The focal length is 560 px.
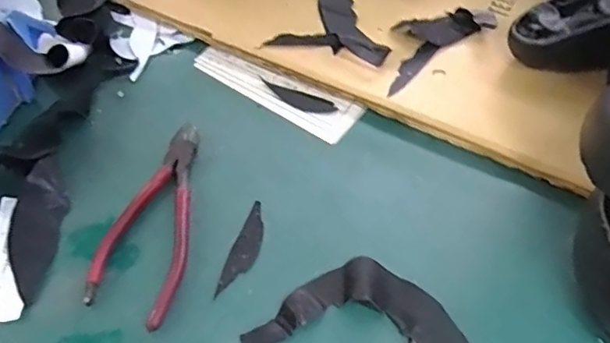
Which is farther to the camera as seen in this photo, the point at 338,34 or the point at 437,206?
the point at 338,34

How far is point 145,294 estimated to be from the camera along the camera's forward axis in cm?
36.1

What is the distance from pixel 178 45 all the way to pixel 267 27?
0.082 metres

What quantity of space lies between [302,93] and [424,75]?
0.107m

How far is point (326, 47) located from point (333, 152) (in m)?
0.110

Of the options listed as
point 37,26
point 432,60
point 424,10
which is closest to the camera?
point 37,26

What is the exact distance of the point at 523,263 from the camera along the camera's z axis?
0.392 metres

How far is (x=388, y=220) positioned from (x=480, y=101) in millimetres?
144

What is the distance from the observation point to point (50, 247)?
1.233 ft

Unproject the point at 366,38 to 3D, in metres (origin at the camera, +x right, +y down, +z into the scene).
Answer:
(0.055, -0.120, 0.504)

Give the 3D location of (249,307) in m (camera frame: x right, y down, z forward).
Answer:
(-0.036, 0.087, 0.357)

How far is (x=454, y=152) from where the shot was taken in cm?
44.1

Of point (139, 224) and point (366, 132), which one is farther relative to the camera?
point (366, 132)

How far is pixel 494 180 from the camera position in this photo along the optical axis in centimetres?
42.7

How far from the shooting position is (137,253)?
0.378 meters

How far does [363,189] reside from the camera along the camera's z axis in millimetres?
414

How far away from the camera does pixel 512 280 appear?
1.262 ft

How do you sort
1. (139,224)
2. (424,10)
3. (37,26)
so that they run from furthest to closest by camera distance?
(424,10)
(37,26)
(139,224)

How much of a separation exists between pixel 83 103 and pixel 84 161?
5.5cm

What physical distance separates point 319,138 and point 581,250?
0.203 m

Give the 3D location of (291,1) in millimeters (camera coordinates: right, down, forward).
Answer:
(-13, -164, 537)

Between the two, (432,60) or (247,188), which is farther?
(432,60)

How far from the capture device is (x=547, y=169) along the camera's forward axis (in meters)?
0.426
